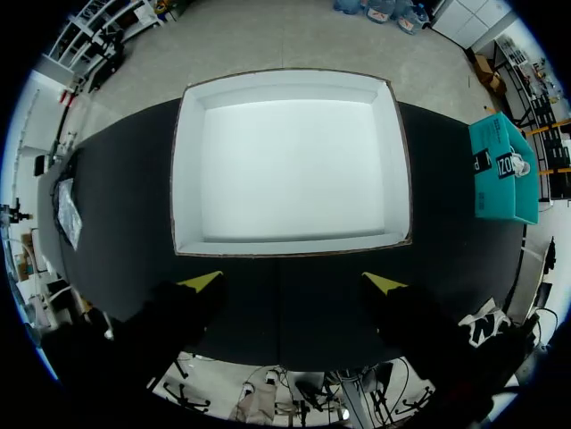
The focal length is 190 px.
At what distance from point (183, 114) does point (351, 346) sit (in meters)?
0.61

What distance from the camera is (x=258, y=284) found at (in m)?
0.36

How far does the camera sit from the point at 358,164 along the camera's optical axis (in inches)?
13.61

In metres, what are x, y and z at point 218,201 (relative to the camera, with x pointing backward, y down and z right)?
(-0.349, -0.018, -0.139)

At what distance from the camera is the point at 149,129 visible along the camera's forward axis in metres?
0.35

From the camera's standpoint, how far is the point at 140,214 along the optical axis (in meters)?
0.36

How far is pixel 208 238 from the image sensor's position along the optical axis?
1.150 feet

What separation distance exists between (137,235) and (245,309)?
0.33 meters

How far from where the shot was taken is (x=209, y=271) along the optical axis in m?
0.36

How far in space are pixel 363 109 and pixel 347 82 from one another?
0.09m

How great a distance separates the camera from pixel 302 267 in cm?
35.5

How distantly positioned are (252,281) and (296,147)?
10.95 inches

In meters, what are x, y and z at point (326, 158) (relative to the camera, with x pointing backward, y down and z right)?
(-0.346, -0.099, 0.072)

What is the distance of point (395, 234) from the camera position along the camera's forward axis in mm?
291

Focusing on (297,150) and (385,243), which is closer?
(385,243)

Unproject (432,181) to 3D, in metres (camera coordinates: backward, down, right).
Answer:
(-0.346, -0.067, 0.336)

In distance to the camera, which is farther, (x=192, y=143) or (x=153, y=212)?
(x=153, y=212)

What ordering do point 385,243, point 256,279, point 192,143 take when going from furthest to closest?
point 256,279 → point 192,143 → point 385,243

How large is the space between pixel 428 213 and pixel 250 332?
0.49 metres

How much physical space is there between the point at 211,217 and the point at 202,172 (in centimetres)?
9.3

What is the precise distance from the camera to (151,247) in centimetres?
36.0

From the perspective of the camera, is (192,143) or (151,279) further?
(151,279)

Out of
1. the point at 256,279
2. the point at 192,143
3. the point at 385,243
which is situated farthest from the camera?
the point at 256,279
